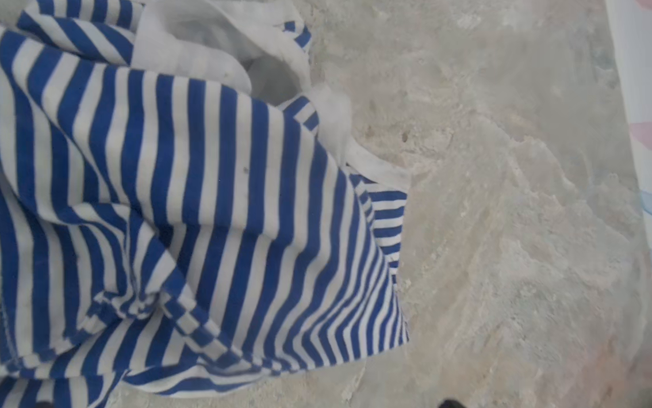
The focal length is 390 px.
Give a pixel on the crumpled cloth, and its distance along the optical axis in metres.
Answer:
(62, 205), 0.101 metres

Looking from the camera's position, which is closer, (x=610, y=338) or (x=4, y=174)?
(x=4, y=174)

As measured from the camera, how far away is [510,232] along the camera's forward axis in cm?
30.5

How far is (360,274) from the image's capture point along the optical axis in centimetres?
14.6

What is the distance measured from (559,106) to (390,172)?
0.17 m

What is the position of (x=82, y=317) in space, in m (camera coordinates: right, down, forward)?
(-0.075, 0.033, 0.107)

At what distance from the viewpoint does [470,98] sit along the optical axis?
0.27 meters

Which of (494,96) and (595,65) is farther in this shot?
(595,65)

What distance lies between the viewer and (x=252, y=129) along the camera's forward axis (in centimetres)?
11.3

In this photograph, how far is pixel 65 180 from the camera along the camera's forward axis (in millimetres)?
100

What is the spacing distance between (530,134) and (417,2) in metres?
0.13

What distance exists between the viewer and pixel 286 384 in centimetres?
20.6

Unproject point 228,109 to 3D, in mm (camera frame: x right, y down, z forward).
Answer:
(-29, -26, 109)

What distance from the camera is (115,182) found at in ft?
0.33

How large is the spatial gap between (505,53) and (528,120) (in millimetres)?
50

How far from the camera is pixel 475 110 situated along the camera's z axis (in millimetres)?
269

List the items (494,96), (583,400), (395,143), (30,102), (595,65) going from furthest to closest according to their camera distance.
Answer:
(583,400), (595,65), (494,96), (395,143), (30,102)

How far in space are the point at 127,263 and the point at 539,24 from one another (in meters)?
0.31
